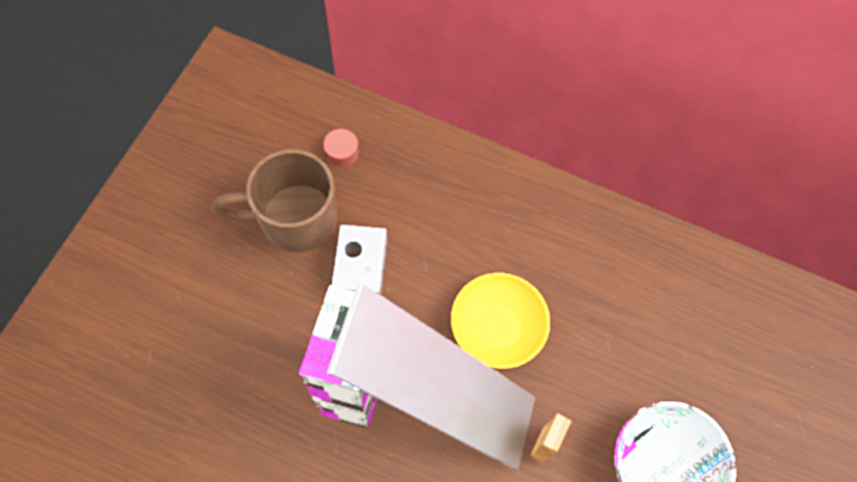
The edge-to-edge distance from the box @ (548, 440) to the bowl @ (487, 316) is 2.2 inches.
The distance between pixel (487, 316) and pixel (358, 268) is 5.0 inches.
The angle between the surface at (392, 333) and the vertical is 40°.
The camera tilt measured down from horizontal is 67°.
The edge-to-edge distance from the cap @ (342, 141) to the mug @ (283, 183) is 1.1 inches.
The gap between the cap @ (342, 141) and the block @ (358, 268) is 3.0 inches.
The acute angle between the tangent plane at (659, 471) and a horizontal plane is 0°.
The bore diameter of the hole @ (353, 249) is 0.7 inches.
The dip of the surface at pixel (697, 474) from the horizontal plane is 39°.
